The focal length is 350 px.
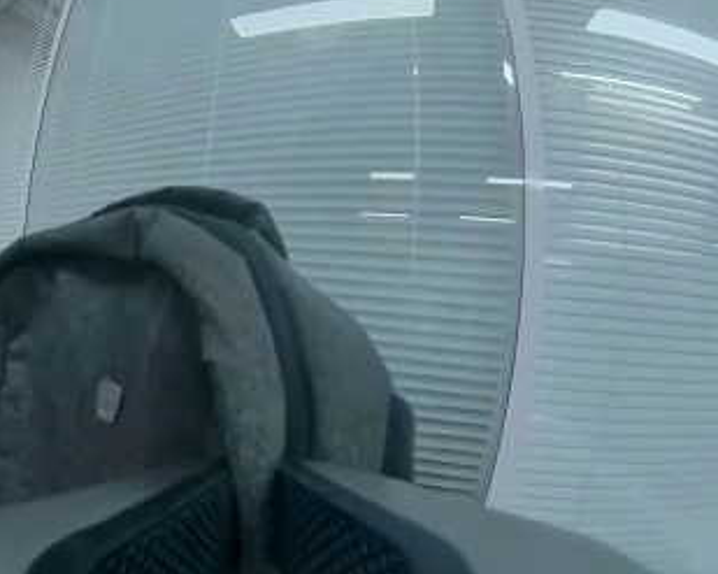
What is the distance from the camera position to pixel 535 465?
1.666ft

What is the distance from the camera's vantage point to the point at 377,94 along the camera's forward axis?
1.841ft

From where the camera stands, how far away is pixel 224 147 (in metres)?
0.588

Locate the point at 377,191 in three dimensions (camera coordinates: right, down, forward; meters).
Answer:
(0.033, -0.150, 0.559)

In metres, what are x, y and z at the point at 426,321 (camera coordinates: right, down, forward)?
(0.103, 0.052, 0.547)

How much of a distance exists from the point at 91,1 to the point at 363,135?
0.913m

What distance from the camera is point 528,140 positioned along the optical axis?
0.521m

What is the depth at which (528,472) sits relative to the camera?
0.509m

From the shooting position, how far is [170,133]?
599mm

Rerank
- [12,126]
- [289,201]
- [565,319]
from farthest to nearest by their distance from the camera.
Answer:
[12,126] > [289,201] > [565,319]

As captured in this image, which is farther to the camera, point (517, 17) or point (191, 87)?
point (191, 87)

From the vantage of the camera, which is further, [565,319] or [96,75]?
[96,75]

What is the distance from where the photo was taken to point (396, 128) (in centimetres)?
55.7

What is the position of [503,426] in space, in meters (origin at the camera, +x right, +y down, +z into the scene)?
(0.224, 0.206, 0.521)

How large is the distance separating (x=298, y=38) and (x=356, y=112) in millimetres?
201

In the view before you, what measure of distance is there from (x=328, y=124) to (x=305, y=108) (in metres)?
0.055

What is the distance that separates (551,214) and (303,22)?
54.8cm

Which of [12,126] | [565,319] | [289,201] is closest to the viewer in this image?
[565,319]

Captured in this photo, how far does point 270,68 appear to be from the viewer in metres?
0.582

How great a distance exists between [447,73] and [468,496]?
680mm

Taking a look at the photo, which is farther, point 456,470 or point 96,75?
point 96,75

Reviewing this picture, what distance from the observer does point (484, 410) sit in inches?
21.05

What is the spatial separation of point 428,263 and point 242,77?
1.582 ft
